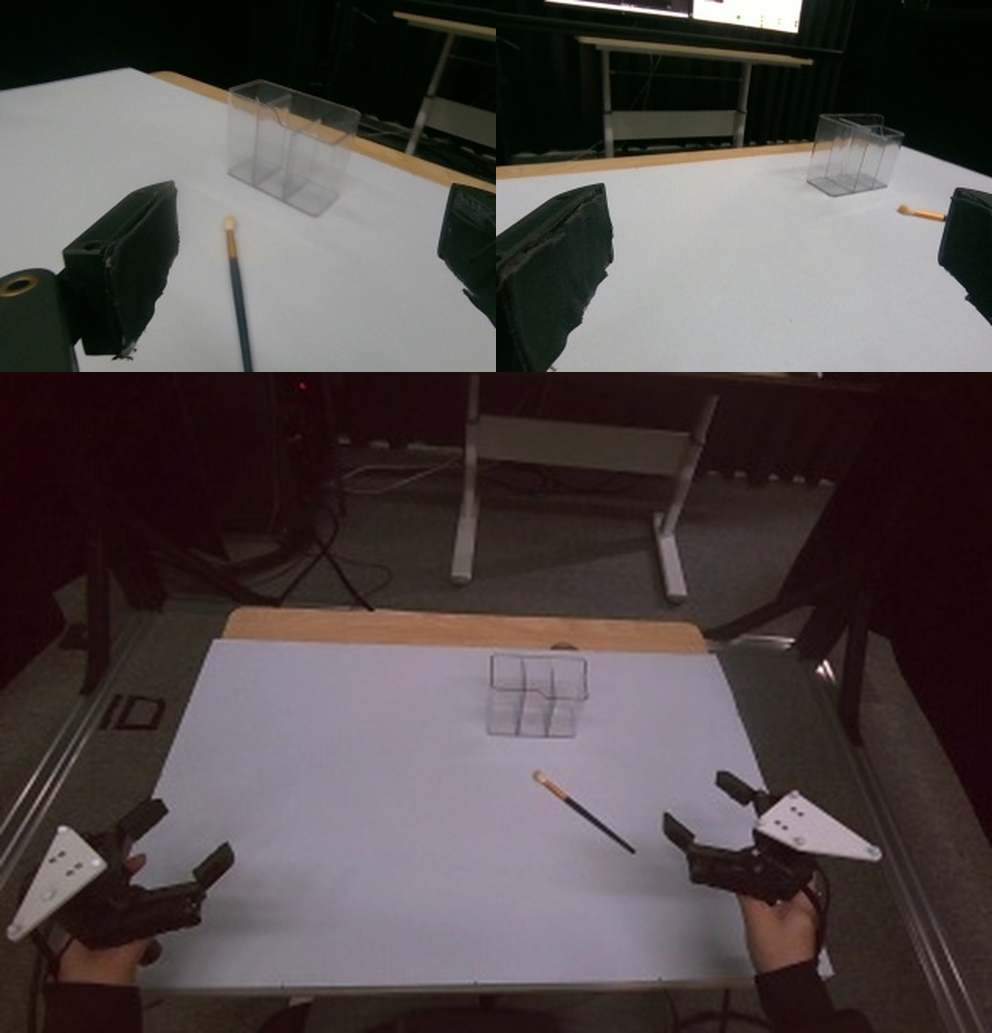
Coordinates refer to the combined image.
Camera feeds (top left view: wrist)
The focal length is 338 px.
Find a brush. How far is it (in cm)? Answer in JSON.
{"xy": [236, 285], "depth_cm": 26.2}
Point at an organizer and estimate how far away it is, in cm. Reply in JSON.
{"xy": [293, 144], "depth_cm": 32.4}
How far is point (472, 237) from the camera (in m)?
0.081
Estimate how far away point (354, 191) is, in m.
0.400
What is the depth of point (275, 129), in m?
0.331
